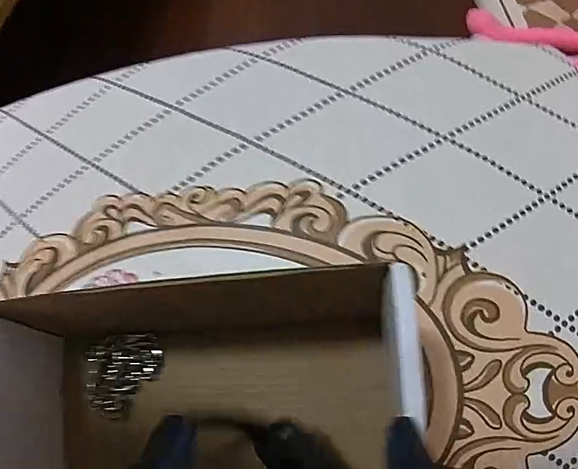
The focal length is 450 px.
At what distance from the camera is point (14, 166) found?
28.6cm

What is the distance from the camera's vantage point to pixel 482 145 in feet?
0.75

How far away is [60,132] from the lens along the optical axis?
28.8 centimetres

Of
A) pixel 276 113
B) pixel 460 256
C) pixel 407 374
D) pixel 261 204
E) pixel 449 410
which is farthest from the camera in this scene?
pixel 276 113

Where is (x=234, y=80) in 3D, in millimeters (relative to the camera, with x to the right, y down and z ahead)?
(-34, -98, 273)

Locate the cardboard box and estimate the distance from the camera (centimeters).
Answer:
(14, 400), 17.1 centimeters

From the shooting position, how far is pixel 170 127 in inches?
10.51

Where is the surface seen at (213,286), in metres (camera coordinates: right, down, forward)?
(-0.026, 0.017, 0.151)

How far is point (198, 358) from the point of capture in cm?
20.4

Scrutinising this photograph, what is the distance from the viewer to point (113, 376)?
0.20 m

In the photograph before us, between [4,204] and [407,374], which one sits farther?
[4,204]

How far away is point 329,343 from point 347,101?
5.44 inches

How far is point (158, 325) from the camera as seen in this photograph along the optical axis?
7.75 inches

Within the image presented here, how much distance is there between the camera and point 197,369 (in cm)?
20.3

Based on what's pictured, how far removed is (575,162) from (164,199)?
9.09 inches

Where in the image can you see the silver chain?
(121,371)

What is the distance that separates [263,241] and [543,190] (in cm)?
15.0

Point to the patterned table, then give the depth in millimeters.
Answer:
(292, 122), 252 millimeters

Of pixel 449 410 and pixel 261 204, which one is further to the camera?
pixel 261 204

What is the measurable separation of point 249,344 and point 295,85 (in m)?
0.15
